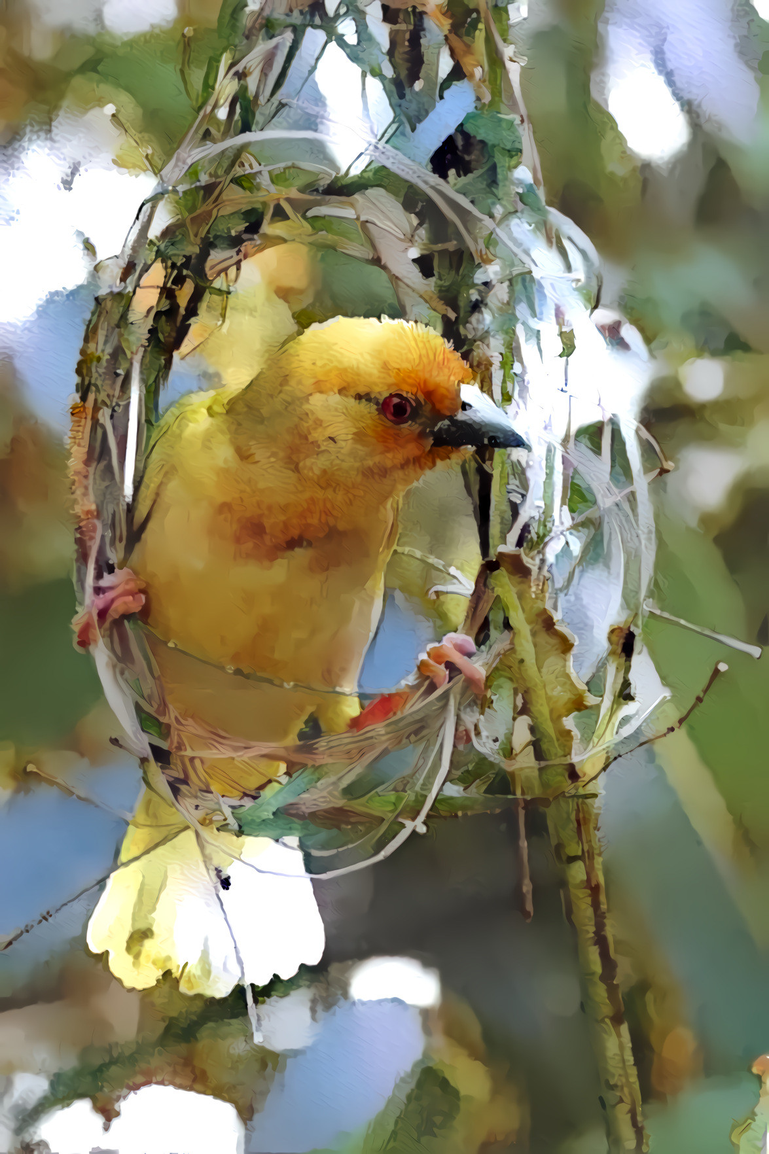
depth of the yellow weaver bird
Answer:
0.186 metres
In this photo, does the spot at pixel 99,744 lie less than 0.32 metres from the point the shot was taken from?
Answer:
yes
For this image, determine the depth of the spot at pixel 364,821.
Answer:
0.186 metres
The spot at pixel 555,916 — depth?
Answer:
0.193 metres
How much distance separates the camera from the spot at pixel 664,946?
Answer:
0.194 metres
